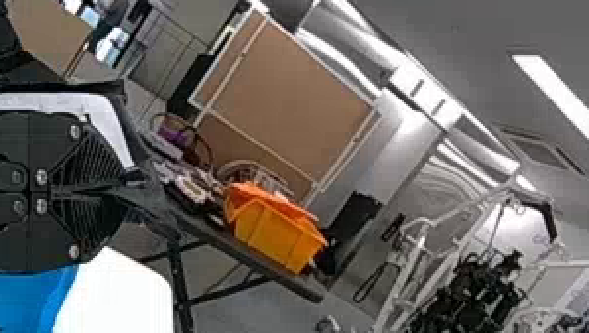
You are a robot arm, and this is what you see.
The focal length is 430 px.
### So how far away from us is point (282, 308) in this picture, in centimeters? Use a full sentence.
The distance from the camera to point (282, 308) is 331.8 centimeters.

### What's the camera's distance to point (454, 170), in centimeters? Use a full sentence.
From the lens, point (454, 170) is about 527.5 centimeters away.

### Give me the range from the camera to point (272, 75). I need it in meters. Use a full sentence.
From the viewpoint of this photo, point (272, 75) is 3.406 meters away.

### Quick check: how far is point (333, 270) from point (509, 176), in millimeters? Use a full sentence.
Point (333, 270) and point (509, 176) sit about 2482 millimeters from each other.

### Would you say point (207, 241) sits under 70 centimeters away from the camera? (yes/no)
No.

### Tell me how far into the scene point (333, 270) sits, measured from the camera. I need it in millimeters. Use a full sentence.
Measured from the camera, point (333, 270) is 4825 millimeters away.

